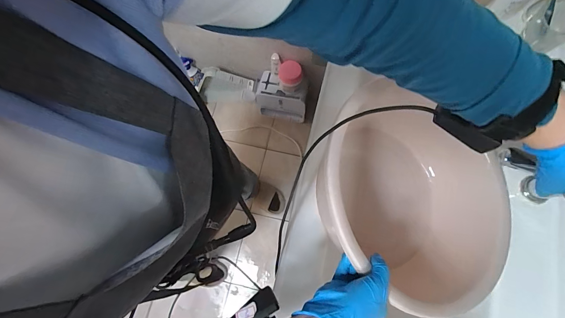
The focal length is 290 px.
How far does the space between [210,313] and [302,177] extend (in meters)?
0.998

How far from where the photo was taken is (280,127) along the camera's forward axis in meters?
1.437

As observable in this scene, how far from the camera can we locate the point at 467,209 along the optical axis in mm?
582

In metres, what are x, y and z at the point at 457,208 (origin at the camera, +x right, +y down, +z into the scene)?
(0.366, 0.103, 0.592)

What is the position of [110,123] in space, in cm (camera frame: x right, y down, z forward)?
(-11.1, -2.3, 19.8)

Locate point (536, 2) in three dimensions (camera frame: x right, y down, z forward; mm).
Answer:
(512, -316, 549)

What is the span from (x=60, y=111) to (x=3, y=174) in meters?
0.041

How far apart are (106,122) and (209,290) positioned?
1.264 metres

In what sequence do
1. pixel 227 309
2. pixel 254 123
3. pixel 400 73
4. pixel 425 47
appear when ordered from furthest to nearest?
pixel 254 123
pixel 227 309
pixel 400 73
pixel 425 47

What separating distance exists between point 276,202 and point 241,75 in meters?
0.607

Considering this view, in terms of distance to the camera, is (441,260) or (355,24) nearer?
(355,24)

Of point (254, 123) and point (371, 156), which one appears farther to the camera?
point (254, 123)

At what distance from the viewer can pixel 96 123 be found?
19.1 cm

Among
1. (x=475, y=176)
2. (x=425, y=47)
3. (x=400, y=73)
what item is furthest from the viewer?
(x=475, y=176)

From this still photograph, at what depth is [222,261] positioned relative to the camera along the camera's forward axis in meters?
1.302

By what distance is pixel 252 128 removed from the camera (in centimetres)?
143.5

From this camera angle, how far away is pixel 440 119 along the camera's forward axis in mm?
301

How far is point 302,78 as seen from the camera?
3.896ft

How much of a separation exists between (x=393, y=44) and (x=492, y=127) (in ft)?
0.420

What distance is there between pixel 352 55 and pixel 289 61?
0.979 metres

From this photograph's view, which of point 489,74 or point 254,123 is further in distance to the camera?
point 254,123

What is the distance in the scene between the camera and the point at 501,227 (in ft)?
1.788

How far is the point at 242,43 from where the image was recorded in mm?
1092
